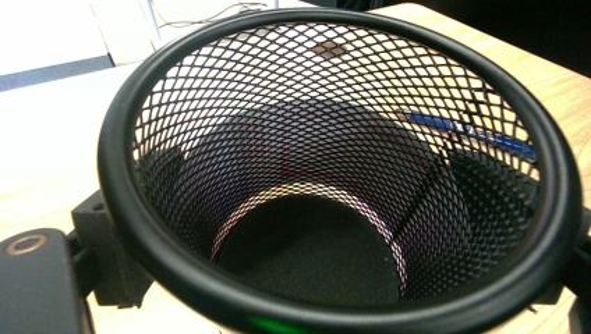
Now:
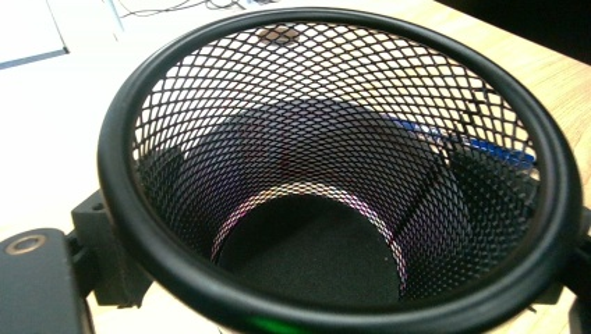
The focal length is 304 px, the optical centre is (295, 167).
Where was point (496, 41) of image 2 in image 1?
[517, 59]
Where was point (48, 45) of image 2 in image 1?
[94, 50]
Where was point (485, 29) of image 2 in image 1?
[507, 50]
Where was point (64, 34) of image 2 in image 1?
[108, 41]
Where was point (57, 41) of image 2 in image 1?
[102, 47]
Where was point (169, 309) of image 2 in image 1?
hidden
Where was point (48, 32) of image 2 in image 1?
[95, 39]
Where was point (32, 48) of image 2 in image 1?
[80, 53]
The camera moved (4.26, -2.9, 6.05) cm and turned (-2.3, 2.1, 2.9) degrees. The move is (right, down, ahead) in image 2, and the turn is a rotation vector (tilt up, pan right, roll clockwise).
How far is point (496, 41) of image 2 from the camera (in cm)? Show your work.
Same point in image 1: (517, 59)
Lens distortion: small
Without the rotation = (517, 59) rotated by (2.3, -2.1, -2.9) degrees = (498, 37)
Parallax in y = 37 - 41 = -4 px, too small to triangulate
Estimated depth ~ 34.9 cm
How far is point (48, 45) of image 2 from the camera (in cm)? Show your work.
Same point in image 1: (94, 50)
Lens distortion: small
Without the rotation = (94, 50) rotated by (2.3, -2.1, -2.9) degrees = (68, 44)
Parallax in x = 68 - 48 = 20 px
Pixels from centre = 68 - 295 = -227 px
Depth = (focal length * move right - pixels from centre * move ahead) / parallax = (304 * 4.26 - (-227) * 6.05) / 20 = (1295.04 - (-1373.35)) / 20 = 2668.39 / 20 = 133.4 cm
